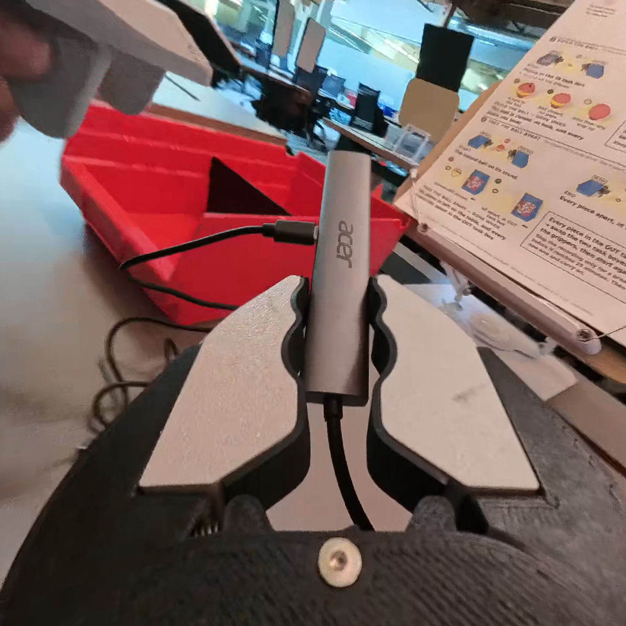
Less than 67 cm from the camera: is that where the spot at (x=200, y=147) is?
Answer:
yes
Less than 4.6 cm from the camera: is that where the spot at (x=97, y=2) is?
Answer:
no
Less than 10 cm from the camera: is that where the grey bar-shaped usb hub at (x=339, y=196) is?
Answer:
no
Less than 9.5 cm from the camera: is that where the spot at (x=353, y=329) is?
Answer:
no
